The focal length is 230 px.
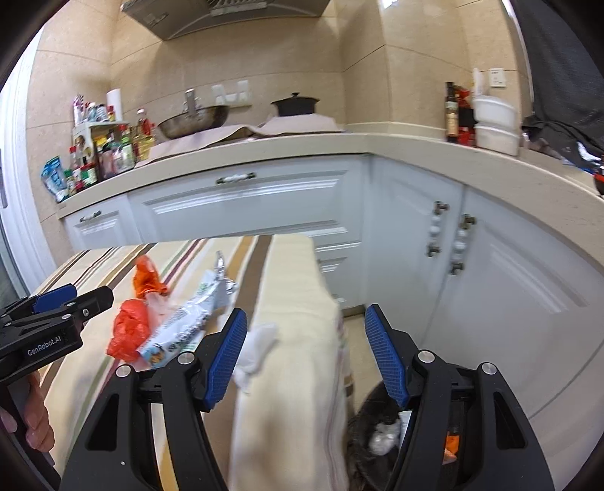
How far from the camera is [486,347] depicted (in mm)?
293

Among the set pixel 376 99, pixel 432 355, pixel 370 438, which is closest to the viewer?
pixel 432 355

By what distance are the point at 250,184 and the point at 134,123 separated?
933 mm

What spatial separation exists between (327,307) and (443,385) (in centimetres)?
21.5

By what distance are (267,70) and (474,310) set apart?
128.2 cm

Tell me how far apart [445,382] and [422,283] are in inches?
20.13

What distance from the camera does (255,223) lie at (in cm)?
71.6

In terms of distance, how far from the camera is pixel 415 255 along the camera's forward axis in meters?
0.52

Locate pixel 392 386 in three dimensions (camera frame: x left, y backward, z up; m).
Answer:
(-0.032, -0.071, -0.048)

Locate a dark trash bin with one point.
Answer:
[381,434]

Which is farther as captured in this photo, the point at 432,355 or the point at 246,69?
the point at 246,69

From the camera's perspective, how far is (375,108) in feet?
2.49

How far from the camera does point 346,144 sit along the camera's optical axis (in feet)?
2.04

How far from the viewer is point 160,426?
0.13 meters

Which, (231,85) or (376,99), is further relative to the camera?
(231,85)

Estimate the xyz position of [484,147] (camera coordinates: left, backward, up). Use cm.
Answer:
(-61.1, -54.7, 36.3)

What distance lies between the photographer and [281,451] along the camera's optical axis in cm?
12.3

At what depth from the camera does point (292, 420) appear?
0.481 ft
